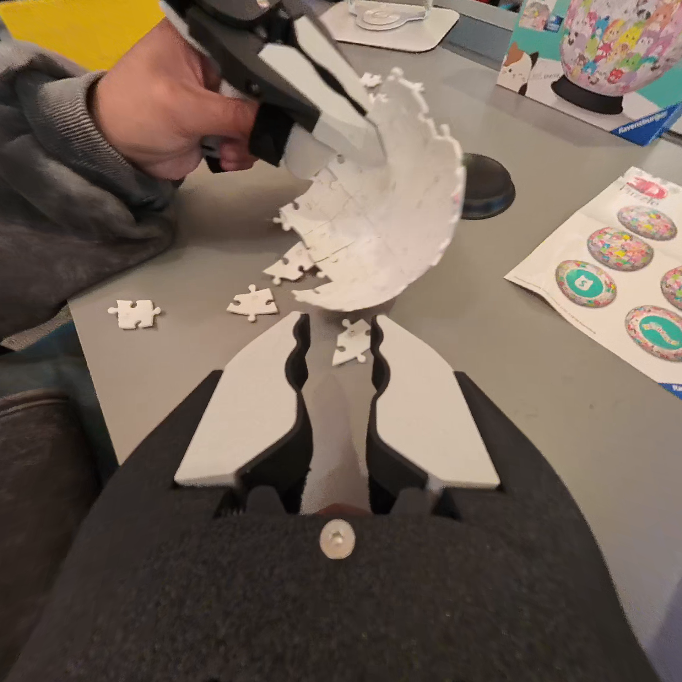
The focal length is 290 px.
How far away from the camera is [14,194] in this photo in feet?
0.655

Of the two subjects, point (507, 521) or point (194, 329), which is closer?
point (507, 521)

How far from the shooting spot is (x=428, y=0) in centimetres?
44.8

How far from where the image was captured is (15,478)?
217mm

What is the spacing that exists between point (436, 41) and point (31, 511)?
72.5 cm

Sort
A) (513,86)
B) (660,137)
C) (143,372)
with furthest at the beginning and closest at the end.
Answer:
(513,86), (660,137), (143,372)

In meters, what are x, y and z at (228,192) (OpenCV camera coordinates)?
(-0.118, -0.156, 0.299)

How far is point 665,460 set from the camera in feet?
0.549

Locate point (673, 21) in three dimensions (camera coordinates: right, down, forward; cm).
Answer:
(28.5, -27.4, 24.5)

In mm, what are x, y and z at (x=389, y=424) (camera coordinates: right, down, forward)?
(13, 22, 75)

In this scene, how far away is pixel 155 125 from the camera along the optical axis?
0.181 m

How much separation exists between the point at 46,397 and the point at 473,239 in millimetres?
412

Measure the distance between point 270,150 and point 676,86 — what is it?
0.378m

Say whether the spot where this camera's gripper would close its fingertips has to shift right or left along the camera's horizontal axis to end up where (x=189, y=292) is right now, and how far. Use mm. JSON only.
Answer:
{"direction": "left", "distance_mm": 127}

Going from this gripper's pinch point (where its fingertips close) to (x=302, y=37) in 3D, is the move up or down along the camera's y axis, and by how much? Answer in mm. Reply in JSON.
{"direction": "up", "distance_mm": 173}

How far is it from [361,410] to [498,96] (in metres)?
0.435

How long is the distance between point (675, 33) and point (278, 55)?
35.2 centimetres

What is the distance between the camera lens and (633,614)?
138 millimetres

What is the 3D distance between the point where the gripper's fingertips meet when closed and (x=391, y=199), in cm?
12.4

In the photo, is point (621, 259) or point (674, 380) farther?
point (621, 259)

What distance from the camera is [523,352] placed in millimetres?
203

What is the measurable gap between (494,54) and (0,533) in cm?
74.7

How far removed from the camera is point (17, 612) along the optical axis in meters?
0.181

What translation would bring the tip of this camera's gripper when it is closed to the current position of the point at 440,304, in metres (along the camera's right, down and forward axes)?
(0.079, -0.018, 0.081)

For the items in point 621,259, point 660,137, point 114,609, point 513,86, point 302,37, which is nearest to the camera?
point 114,609

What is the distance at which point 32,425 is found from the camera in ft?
0.791

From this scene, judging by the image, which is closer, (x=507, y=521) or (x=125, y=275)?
(x=507, y=521)
